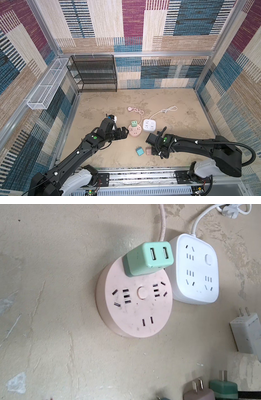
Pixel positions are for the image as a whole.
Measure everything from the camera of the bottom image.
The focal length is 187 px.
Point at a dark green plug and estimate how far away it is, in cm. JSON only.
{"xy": [224, 388], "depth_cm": 28.5}
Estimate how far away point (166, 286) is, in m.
0.257
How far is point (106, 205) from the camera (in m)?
0.263
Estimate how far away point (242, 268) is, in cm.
42.4
